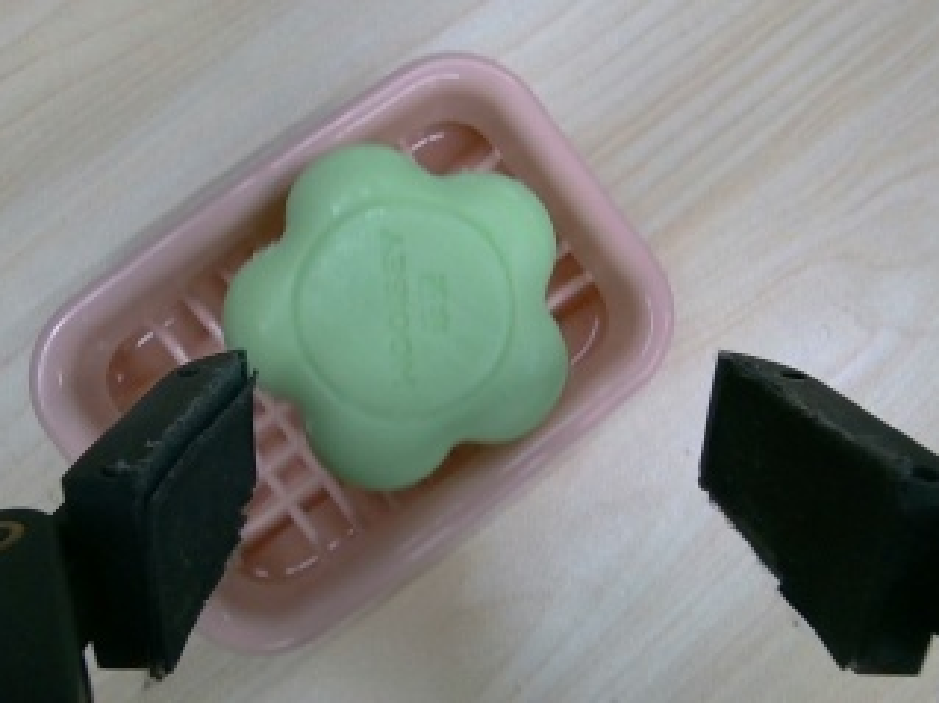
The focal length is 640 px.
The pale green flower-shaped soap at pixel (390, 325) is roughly 6 cm across.
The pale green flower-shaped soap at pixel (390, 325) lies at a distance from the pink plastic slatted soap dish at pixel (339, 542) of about 6 cm.
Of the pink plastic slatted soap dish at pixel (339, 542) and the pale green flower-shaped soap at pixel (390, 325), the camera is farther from the pink plastic slatted soap dish.
